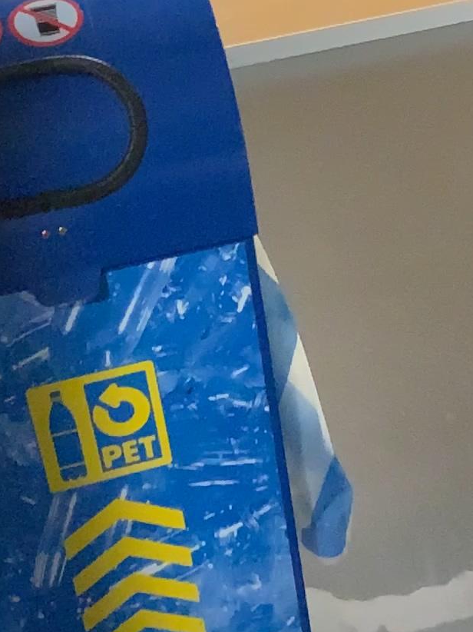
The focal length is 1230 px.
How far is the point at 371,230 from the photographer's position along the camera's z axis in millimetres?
2984

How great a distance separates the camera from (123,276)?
116cm

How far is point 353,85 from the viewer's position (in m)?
3.88

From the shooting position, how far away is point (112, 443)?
124 cm

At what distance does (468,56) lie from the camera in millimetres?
3971

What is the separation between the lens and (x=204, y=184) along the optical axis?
113 centimetres

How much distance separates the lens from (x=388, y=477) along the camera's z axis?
2.15 metres
